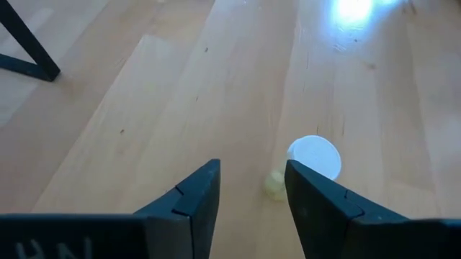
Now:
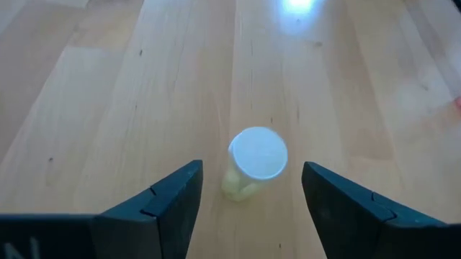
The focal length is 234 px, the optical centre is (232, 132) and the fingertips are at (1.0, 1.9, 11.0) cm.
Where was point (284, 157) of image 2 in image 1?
[338, 168]
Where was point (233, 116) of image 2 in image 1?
[282, 123]
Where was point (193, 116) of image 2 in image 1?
[245, 116]
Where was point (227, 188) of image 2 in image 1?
[270, 187]
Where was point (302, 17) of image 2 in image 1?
[360, 37]
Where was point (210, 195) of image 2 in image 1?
[253, 193]
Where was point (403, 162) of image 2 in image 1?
[442, 195]
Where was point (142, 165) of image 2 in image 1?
[196, 154]
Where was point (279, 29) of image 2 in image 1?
[335, 45]
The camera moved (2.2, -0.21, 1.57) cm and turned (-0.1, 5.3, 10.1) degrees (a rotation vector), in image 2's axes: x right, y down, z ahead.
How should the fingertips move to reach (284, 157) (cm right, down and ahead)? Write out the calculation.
In image 1: (338, 168)
Lens distortion: small
Corrected for the turn = (338, 168) rotated by (0.1, -5.3, -10.1) degrees = (317, 150)
Shift in x = 317 - 284 = 33 px
Pixels from centre = 317 - 232 = 85 px
Depth = (focal length * move right - pixels from centre * move ahead) / shift = (234 * 2.2 - 85 * 1.57) / 33 = (514.8 - 133.45) / 33 = 381.35 / 33 = 11.6 cm
Right of the camera = (x - centre x) * depth / focal length = (284 - 232) * 11.6 / 234 = 2.6 cm
Down from the camera = (y - centre y) * depth / focal length = (157 - 132) * 11.6 / 234 = 1.2 cm
Offset = (right, down, depth) - fingertips = (2.6, 1.2, 11.6) - (1.0, 1.9, 11.0) = (1.6, -0.7, 0.6) cm
Between the fingers? maybe
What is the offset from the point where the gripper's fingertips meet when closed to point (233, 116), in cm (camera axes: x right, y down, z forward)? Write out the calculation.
In image 1: (282, 123)
Lens distortion: small
Corrected for the turn = (282, 123) rotated by (0.1, -5.3, -10.1) degrees = (258, 116)
Shift in x = 258 - 233 = 25 px
Pixels from centre = 258 - 232 = 26 px
Depth = (focal length * move right - pixels from centre * move ahead) / shift = (234 * 2.2 - 26 * 1.57) / 25 = (514.8 - 40.82) / 25 = 473.98 / 25 = 19.0 cm
Right of the camera = (x - centre x) * depth / focal length = (233 - 232) * 19.0 / 234 = 0.1 cm
Down from the camera = (y - centre y) * depth / focal length = (116 - 132) * 19.0 / 234 = -1.3 cm
Offset = (right, down, depth) - fingertips = (0.1, -1.3, 19.0) - (1.0, 1.9, 11.0) = (-0.9, -3.2, 8.0) cm
Between the fingers? no
